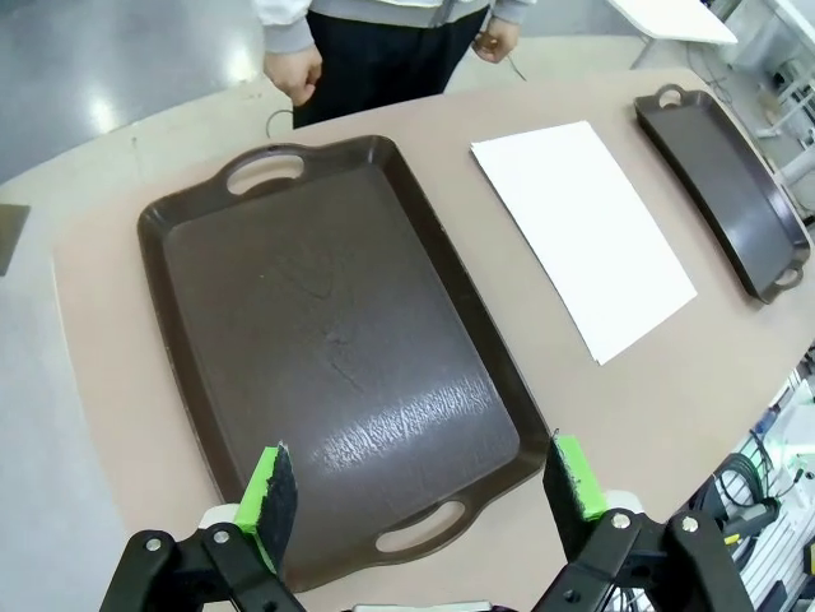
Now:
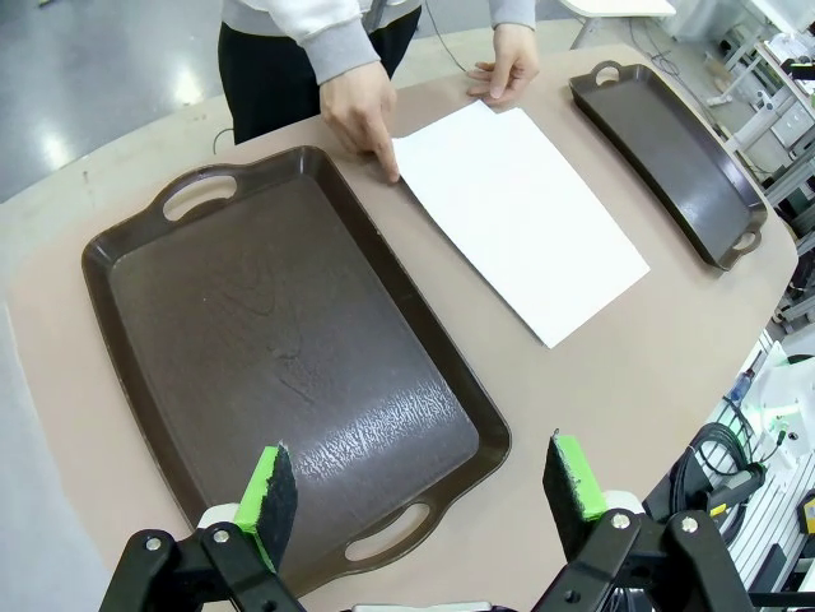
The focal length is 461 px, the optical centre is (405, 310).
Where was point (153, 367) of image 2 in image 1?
[202, 339]
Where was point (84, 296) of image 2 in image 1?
[137, 260]
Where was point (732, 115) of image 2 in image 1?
[780, 149]
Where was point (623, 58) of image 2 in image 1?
[686, 82]
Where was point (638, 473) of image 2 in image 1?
[659, 494]
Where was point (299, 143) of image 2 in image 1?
[370, 132]
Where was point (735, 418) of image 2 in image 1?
[757, 451]
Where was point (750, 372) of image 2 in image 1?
[776, 408]
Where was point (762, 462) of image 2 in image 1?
[777, 497]
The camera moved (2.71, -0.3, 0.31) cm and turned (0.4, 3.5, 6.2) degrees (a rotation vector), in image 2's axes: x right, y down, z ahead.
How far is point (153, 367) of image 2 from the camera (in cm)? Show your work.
Match in image 1: (202, 339)
Lens distortion: too large to triangulate
Depth by eye ≈ 38.4 cm
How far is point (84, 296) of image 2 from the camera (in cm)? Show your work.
Match in image 1: (137, 260)
Lens distortion: too large to triangulate
Depth by eye ≈ 39.4 cm
